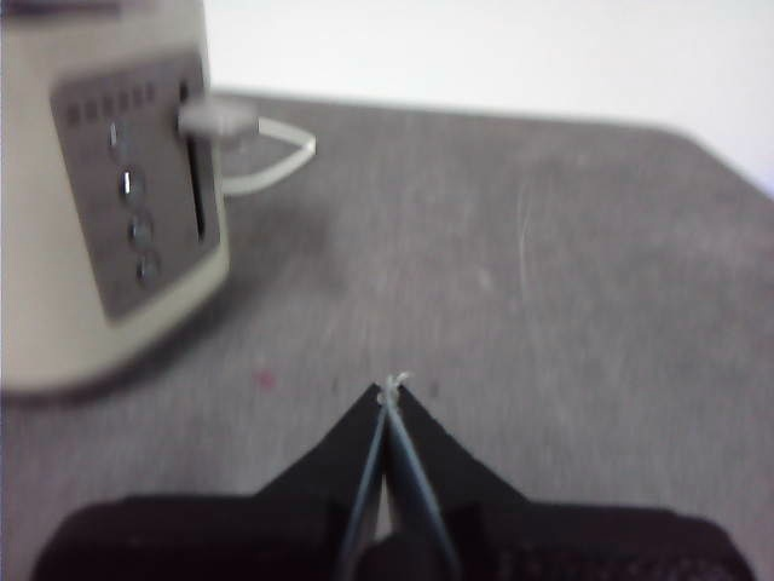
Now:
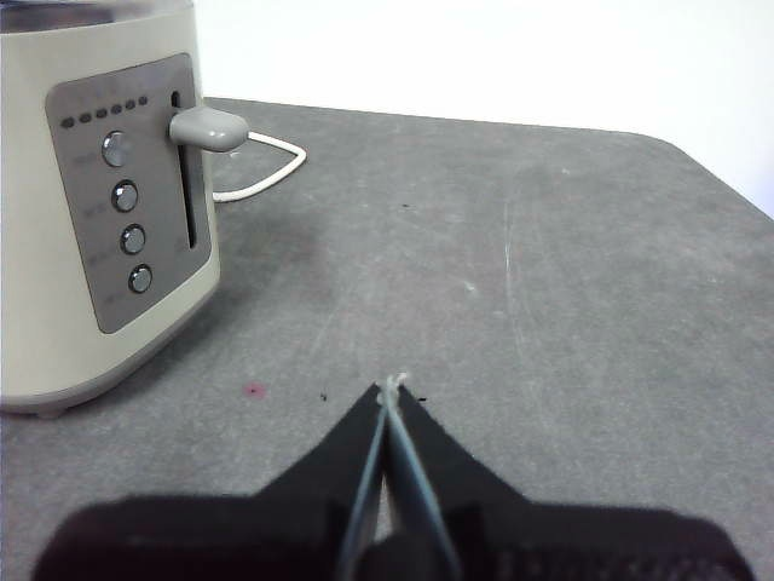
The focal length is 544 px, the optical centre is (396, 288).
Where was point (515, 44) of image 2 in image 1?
[529, 33]
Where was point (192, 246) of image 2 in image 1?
[201, 236]
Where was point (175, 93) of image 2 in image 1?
[183, 78]
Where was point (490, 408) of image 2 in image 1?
[504, 399]
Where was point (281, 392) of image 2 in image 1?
[291, 382]
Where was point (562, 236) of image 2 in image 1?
[578, 226]
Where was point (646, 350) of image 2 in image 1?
[664, 341]
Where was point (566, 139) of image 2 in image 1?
[581, 130]
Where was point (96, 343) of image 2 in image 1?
[102, 332]
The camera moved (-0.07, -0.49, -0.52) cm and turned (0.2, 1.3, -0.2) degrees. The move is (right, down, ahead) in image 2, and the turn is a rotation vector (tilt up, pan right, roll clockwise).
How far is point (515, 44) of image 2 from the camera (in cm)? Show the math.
Match in image 1: (529, 33)
Lens distortion: small
Without the rotation = (529, 33) rotated by (-0.2, -1.3, 0.2) degrees = (517, 37)
Parallax in y = 37 − 44 = -7 px, too small to triangulate
Estimated depth ≈ 67.8 cm
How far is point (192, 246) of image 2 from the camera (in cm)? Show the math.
Match in image 1: (201, 236)
Lens distortion: small
Without the rotation = (201, 236) rotated by (-0.2, -1.3, 0.2) degrees = (187, 237)
Parallax in y = 237 − 246 = -9 px, too small to triangulate
Estimated depth ≈ 28.8 cm
